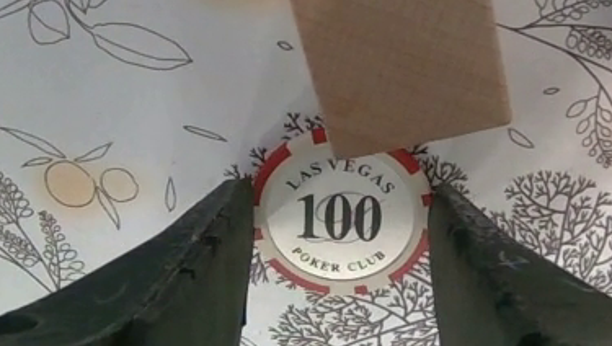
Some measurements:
<question>If you measured straight from the point at 485,341 to the point at 106,142 with a ruler, what would you get, in inches? A rough figure will do.</question>
<answer>4 in.</answer>
<question>What's the distance to the point at 297,48 from the camera position, in inches? A rough figure will do.</question>
<answer>6 in.</answer>
<question>Say the depth of the point at 106,142. (in inches) A rough figure will do.</question>
<answer>6 in.</answer>
<question>Tell me if the point at 410,8 is beyond 7.1 in from the camera. Write 1 for yes and 0 for no.</question>
<answer>0</answer>
<question>Which is farther away in this picture, the point at 106,237 or the point at 485,341?</question>
<answer>The point at 106,237.</answer>
<question>What depth would a depth sensor at the camera report for the point at 15,209, in inches? A rough figure will do.</question>
<answer>6 in.</answer>
<question>What's the camera depth reading for the point at 261,87, in inches? A rough figure will do.</question>
<answer>6 in.</answer>
